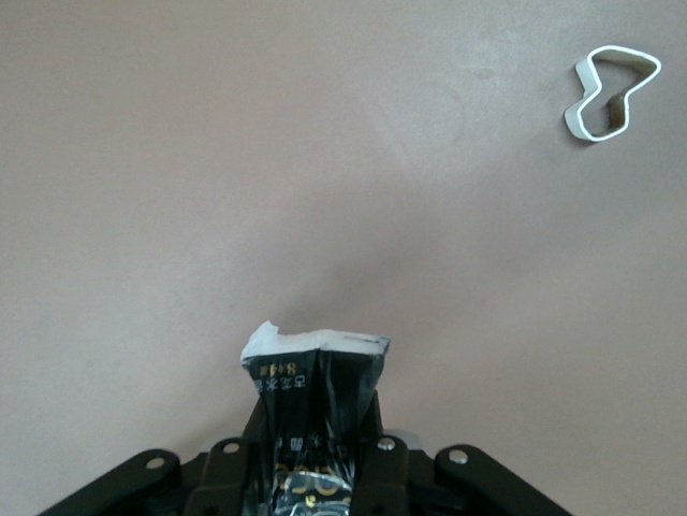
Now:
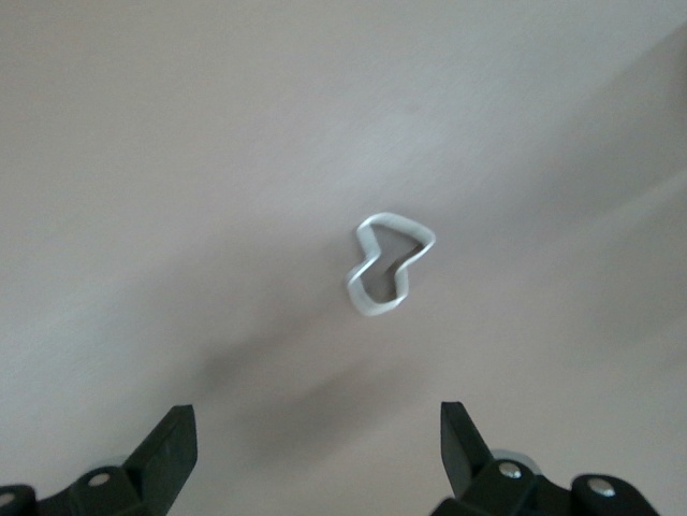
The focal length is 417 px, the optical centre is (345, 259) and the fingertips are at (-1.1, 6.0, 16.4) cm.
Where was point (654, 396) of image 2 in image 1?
out of view
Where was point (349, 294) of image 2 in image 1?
[570, 129]
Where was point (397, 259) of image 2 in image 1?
[619, 91]
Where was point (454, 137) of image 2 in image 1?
out of view
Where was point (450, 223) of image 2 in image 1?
[676, 49]
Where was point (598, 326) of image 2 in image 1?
out of view
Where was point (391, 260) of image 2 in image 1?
[613, 92]
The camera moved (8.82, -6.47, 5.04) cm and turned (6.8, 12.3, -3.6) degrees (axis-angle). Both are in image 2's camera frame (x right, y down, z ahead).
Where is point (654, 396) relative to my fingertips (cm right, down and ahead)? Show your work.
Same point in image 1: out of view, so can't triangulate
Depth: about 27.7 cm
Right of the camera: about 20.8 cm
Down from the camera: about 9.2 cm
From the fingertips = (right, down, depth) - fingertips = (20.8, 9.2, 27.7) - (-1.1, 6.0, 16.4) = (21.9, 3.2, 11.3) cm
Would closing now pinch that exact spot? no
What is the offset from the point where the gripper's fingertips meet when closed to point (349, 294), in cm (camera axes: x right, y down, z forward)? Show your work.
Same point in image 1: (570, 129)
Lens distortion: small
Corrected for the turn = (570, 129) rotated by (-6.8, -12.3, 3.6) degrees = (466, 200)
Shift in x = 466 - 349 = 117 px
Pixels from centre = 466 - 345 = 121 px
Depth = (focal length * move right - pixels from centre * move ahead) / shift = (417 * 8.82 - 121 * 5.04) / 117 = (3677.94 - 609.84) / 117 = 3068.1 / 117 = 26.2 cm
Right of the camera = (x - centre x) * depth / focal length = (349 - 345) * 26.2 / 417 = 0.3 cm
Down from the camera = (y - centre y) * depth / focal length = (294 - 259) * 26.2 / 417 = 2.2 cm
From the fingertips = (right, down, depth) - fingertips = (0.3, 2.2, 26.2) - (-1.1, 6.0, 16.4) = (1.4, -3.8, 9.8) cm
Would closing now pinch that exact spot? no
